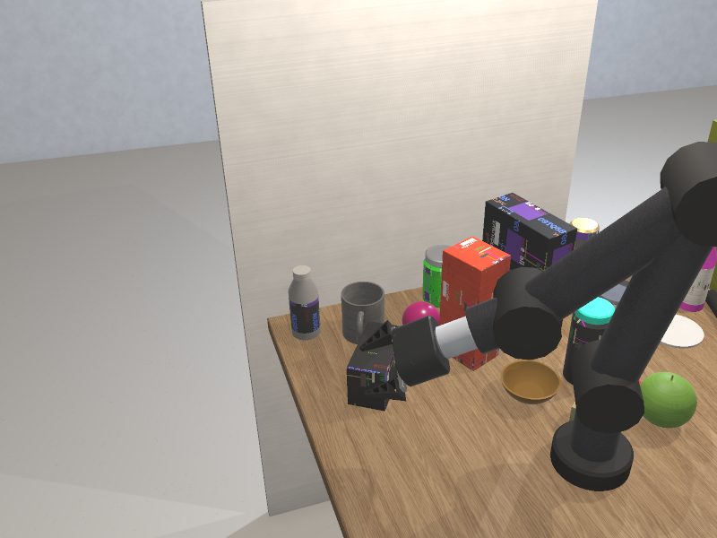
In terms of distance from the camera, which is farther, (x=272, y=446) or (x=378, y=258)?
(x=272, y=446)

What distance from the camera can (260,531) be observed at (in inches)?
80.05

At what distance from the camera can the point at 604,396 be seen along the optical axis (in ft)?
2.966

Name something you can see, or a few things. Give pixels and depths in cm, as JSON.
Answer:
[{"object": "coaster", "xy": [683, 334], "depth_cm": 126.2}, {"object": "bottle", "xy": [304, 305], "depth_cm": 123.6}]

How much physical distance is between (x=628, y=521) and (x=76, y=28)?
386.5 centimetres

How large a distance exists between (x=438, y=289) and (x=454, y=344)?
38.5 centimetres

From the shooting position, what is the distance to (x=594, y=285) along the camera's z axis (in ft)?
2.790

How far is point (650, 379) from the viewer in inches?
42.13

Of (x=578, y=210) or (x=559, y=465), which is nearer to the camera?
(x=559, y=465)

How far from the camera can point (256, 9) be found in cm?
135.5

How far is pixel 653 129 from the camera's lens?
4422 millimetres

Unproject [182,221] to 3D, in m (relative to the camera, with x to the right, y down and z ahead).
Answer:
(-0.859, -0.229, 3.563)

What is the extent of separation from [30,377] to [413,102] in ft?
5.978

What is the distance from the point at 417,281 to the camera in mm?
1802

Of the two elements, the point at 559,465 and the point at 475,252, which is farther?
the point at 475,252

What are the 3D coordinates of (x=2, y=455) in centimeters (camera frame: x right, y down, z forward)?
(-111.8, 58.6, 229.2)

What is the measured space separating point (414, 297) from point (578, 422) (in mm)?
473

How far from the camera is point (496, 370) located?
119.7 centimetres
